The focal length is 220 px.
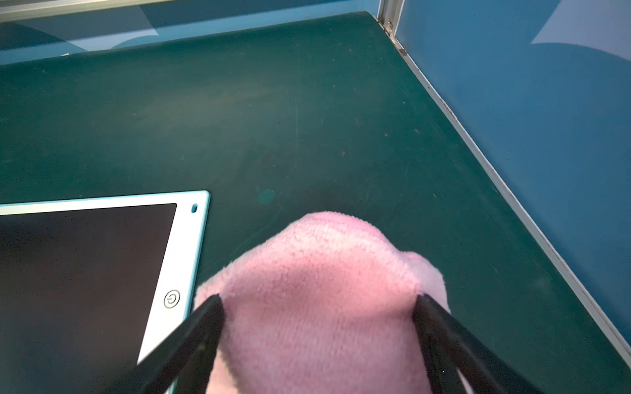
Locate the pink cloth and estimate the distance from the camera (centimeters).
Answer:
(328,245), 9.2 centimeters

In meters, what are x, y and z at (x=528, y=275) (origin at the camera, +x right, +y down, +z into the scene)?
(0.190, 0.068, 0.194)

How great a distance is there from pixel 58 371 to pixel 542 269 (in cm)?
39.5

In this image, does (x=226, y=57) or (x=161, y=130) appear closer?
(x=161, y=130)

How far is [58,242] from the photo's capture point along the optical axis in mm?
206

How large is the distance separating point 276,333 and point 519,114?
32.1 cm

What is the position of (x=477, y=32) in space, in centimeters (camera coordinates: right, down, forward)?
(20.9, -19.1, 28.0)

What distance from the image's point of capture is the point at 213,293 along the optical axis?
0.306 feet

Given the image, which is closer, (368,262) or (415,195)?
(368,262)

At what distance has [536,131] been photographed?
23.2 cm

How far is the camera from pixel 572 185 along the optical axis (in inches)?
8.21

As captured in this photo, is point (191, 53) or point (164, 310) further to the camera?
point (191, 53)

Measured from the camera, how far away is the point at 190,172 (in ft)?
0.82

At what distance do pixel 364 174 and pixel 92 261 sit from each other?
0.27 meters

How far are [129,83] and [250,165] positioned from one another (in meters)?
0.25

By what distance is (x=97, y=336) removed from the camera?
17.0 cm

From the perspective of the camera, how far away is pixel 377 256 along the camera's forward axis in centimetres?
9.2

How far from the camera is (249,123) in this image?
287mm
